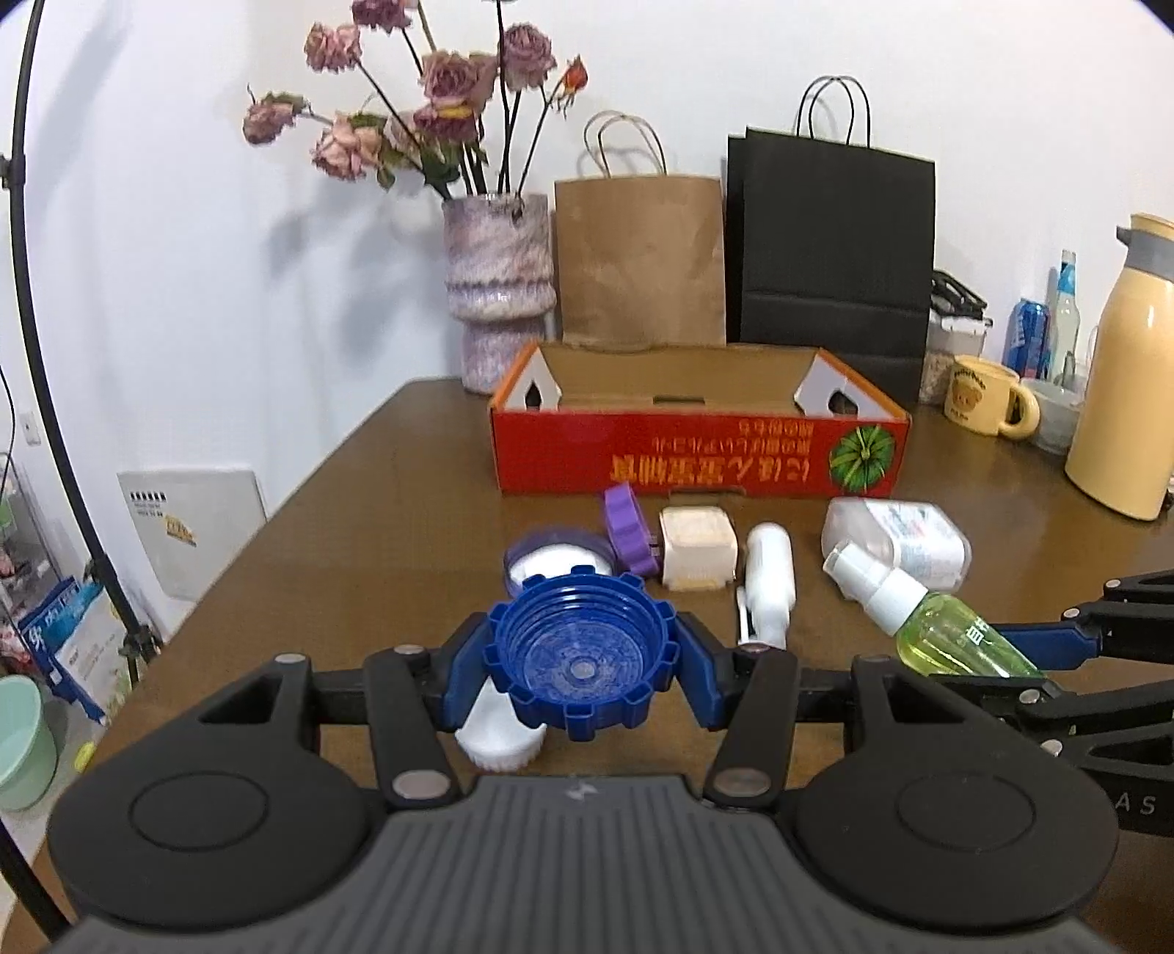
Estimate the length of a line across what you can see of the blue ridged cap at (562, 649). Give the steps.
Physical span ≈ 4.9 cm
Edge pixels: (491, 634), (675, 674)
Span in the image = √((675 − 491)² + (674 − 634)²) = 188 px
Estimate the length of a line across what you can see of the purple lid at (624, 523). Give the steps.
Physical span ≈ 5.5 cm
Edge pixels: (611, 487), (645, 576)
Span in the image = √((645 − 611)² + (576 − 487)²) = 95 px
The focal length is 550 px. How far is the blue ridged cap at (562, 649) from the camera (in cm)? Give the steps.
Depth = focal length × physical span / span in the image = 550 × 4.9 / 188 = 14.3 cm
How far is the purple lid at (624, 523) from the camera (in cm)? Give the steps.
Depth = focal length × physical span / span in the image = 550 × 5.5 / 95 = 31.8 cm
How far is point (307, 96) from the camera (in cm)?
56.5
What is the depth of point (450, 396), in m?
0.659
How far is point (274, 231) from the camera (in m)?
0.668
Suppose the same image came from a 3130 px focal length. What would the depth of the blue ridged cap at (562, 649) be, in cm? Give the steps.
Depth = focal length × physical span / span in the image = 3130 × 4.9 / 188 = 81.6 cm
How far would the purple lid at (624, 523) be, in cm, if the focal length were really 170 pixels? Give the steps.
Depth = focal length × physical span / span in the image = 170 × 5.5 / 95 = 9.8 cm
